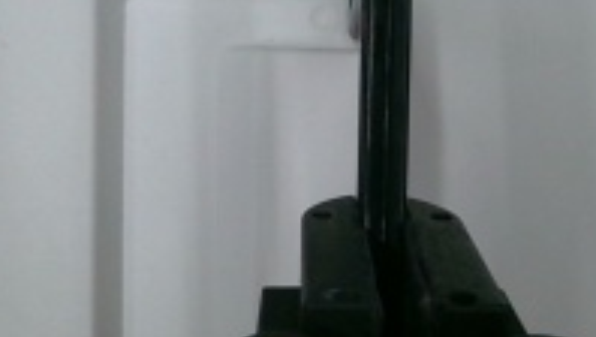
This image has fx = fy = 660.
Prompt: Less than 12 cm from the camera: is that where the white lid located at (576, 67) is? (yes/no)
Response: no

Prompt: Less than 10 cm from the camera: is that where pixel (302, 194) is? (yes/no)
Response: no

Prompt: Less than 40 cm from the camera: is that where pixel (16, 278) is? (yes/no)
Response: yes

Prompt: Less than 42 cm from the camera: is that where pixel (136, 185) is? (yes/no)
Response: yes

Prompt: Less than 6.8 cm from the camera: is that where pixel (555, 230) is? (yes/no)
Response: no

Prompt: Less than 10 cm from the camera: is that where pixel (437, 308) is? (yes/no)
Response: yes

